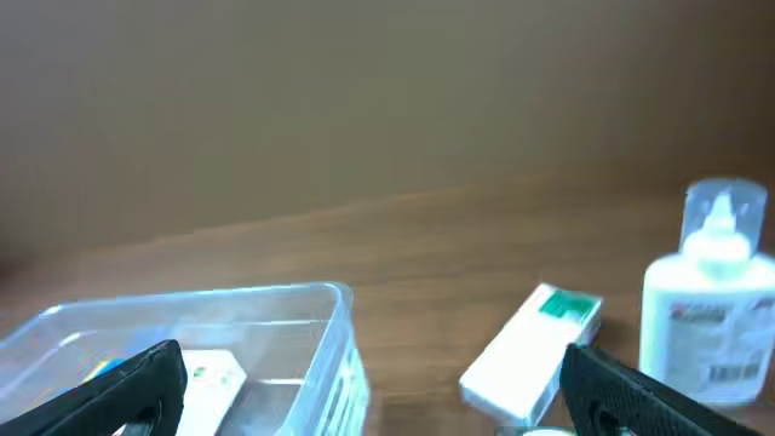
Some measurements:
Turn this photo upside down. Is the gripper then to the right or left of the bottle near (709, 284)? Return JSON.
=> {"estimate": "right"}
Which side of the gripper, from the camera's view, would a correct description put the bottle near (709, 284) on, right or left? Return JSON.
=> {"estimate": "right"}
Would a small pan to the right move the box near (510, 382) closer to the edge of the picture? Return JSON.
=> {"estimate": "no"}
